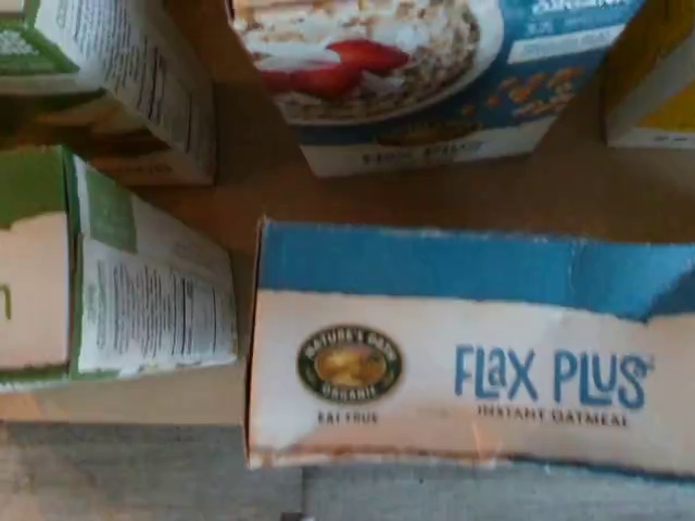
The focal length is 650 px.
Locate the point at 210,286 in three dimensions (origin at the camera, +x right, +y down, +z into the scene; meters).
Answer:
(-0.072, 0.007, 0.322)

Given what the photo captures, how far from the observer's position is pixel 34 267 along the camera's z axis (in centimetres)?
18.1

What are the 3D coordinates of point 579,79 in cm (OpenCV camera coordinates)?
(8.7, -7.5, 25.7)

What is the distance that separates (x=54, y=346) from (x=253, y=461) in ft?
0.204

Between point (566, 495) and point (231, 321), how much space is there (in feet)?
0.830

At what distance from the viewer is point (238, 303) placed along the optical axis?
0.379 meters

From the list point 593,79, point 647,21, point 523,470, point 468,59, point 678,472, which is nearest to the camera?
point 678,472

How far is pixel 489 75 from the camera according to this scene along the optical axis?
241 mm

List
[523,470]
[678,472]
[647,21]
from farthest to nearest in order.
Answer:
[523,470]
[647,21]
[678,472]

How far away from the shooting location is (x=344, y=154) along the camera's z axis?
326 mm

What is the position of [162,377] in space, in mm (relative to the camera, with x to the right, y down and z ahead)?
(-112, 60, 378)

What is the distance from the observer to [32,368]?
0.178m

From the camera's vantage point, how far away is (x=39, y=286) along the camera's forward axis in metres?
0.181

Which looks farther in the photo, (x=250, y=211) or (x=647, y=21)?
(x=250, y=211)

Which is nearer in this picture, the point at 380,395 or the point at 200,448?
the point at 380,395

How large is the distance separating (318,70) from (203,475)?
32.5 cm

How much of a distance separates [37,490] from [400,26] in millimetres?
418

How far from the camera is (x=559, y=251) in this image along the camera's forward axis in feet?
0.584

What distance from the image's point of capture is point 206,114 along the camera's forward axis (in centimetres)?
36.9

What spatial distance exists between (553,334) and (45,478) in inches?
16.12

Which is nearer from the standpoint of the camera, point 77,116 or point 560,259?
point 560,259

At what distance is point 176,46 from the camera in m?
0.318

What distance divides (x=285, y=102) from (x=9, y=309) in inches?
4.76
